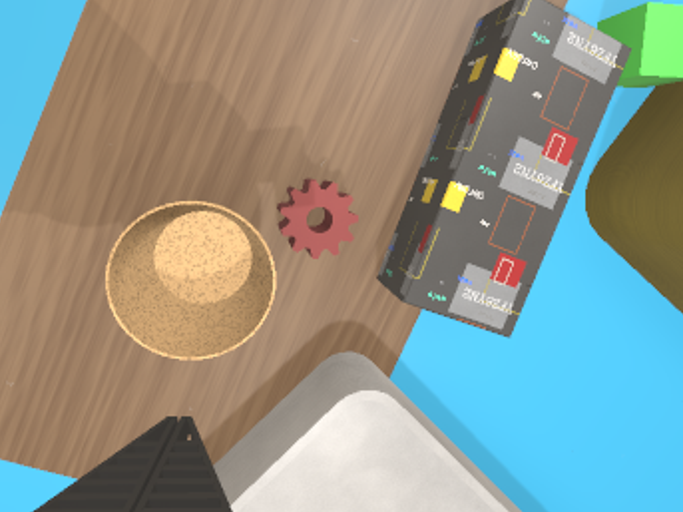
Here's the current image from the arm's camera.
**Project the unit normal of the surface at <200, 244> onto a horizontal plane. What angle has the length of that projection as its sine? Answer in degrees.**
0

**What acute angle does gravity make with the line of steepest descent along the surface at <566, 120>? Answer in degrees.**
90

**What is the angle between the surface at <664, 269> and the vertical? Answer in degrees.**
0

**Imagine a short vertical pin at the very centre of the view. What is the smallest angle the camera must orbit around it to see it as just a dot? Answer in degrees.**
16

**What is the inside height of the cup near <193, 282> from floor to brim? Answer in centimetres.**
4.8

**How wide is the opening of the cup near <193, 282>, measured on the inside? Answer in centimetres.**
6.2

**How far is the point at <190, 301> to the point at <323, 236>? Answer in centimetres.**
7.4

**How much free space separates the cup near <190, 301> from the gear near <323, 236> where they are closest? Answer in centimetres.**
1.1

